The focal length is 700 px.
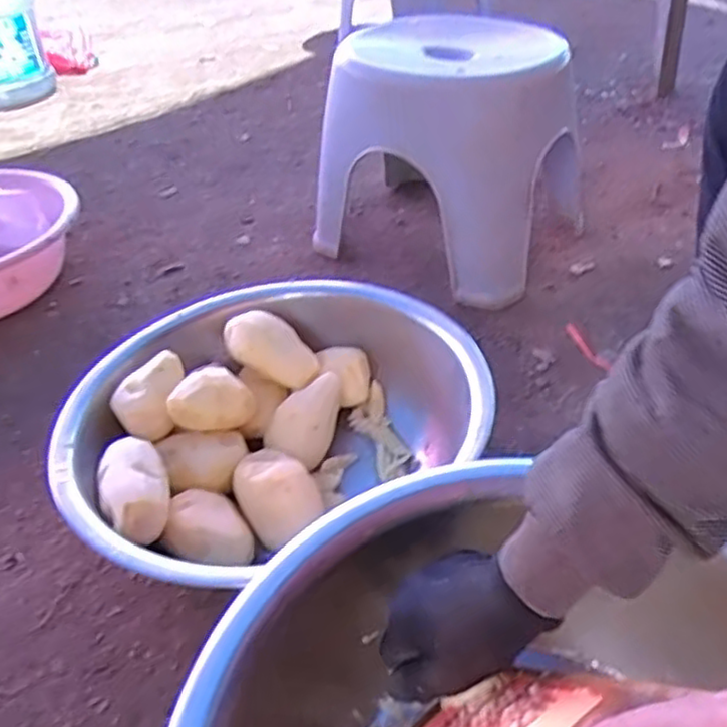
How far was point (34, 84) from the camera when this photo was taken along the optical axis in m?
1.90

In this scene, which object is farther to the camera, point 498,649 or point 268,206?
point 268,206

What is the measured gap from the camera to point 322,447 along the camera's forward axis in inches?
27.81

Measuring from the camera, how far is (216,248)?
113.8cm

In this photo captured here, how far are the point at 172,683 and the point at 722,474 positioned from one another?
442 mm

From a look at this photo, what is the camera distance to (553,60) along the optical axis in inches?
34.25

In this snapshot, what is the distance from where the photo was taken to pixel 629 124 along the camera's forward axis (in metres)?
1.42

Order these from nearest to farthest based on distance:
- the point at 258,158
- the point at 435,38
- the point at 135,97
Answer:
the point at 435,38
the point at 258,158
the point at 135,97

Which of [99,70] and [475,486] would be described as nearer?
[475,486]

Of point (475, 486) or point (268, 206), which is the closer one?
point (475, 486)

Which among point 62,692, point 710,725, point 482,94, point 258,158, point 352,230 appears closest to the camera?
point 710,725

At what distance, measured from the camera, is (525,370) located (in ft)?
2.74

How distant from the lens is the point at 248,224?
119.4 cm

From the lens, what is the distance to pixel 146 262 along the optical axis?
112.2cm

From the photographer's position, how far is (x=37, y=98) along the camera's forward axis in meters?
1.92

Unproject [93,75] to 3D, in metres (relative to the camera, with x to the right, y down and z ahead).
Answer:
(-0.775, -0.826, 2.045)

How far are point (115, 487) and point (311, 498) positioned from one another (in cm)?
16.7

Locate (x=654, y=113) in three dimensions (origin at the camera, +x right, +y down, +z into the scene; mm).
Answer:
(591, -507, 1429)

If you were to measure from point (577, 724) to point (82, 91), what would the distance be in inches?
81.48

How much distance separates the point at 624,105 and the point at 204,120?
0.94m

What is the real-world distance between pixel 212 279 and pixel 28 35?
4.091 feet

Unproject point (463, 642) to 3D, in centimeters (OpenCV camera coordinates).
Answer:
(5.9, 16.4, 41.2)

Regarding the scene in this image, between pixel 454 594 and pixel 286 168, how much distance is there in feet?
3.65
